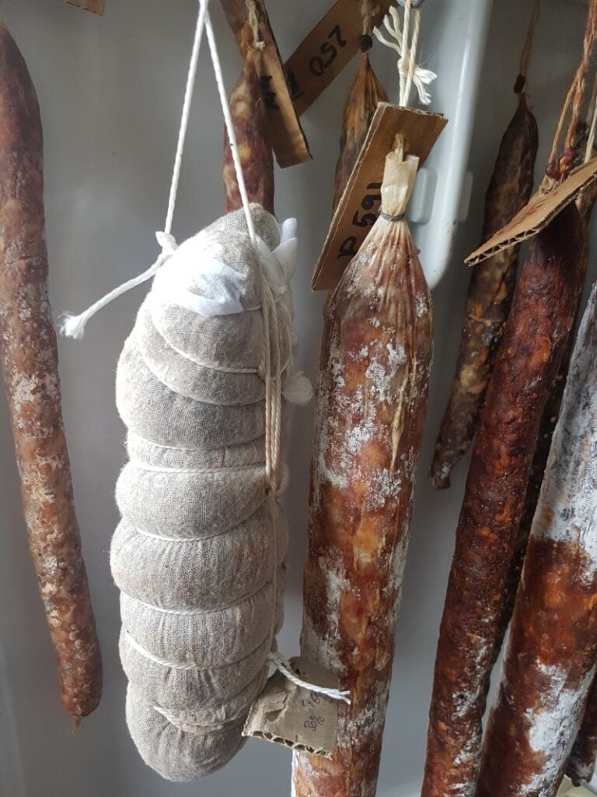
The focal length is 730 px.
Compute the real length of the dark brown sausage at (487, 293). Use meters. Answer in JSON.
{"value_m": 0.292}
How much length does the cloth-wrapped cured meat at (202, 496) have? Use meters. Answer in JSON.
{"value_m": 0.289}
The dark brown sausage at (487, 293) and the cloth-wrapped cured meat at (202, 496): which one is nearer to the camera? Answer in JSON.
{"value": "cloth-wrapped cured meat"}
